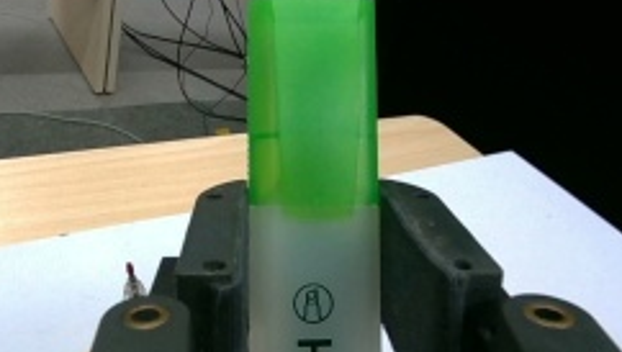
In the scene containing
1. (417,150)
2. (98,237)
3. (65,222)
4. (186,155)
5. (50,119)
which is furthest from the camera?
(50,119)

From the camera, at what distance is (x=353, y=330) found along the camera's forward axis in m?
0.09

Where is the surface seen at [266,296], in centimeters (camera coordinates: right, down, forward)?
(-0.7, 1.8, 8.5)

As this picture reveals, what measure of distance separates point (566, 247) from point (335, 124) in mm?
380

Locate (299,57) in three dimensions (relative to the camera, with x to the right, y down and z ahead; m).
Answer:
(-0.002, -0.018, 0.085)

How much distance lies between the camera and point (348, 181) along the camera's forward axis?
0.09 meters

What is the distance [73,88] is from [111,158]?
142.2 cm

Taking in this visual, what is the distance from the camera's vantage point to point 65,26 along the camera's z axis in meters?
1.79

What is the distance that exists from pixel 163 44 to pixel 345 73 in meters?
2.08

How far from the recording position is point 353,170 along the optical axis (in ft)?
0.28

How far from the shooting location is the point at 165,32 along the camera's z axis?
2091 millimetres

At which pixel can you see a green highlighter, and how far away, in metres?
(312, 265), 0.084 metres

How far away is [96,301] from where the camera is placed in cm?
25.8

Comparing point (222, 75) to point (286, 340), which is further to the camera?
point (222, 75)

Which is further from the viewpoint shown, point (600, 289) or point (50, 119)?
point (50, 119)

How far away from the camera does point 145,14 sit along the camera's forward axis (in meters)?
2.15

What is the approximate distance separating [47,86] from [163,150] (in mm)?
1414

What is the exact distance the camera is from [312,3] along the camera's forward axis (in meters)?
0.09
